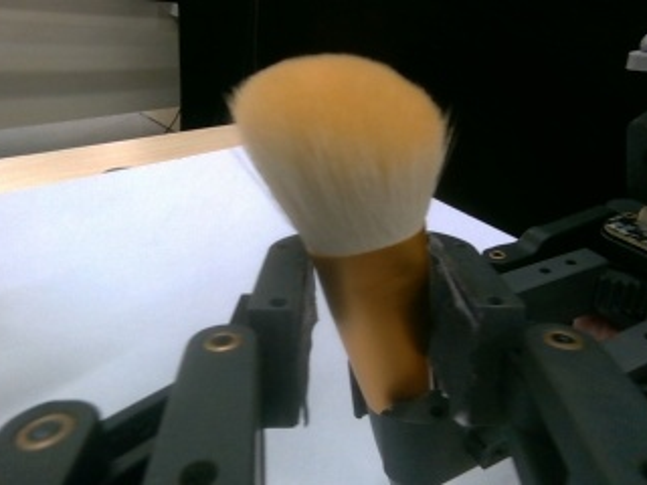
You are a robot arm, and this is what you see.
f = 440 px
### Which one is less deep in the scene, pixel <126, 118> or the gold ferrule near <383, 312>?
It's the gold ferrule near <383, 312>.

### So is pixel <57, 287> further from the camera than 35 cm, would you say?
no

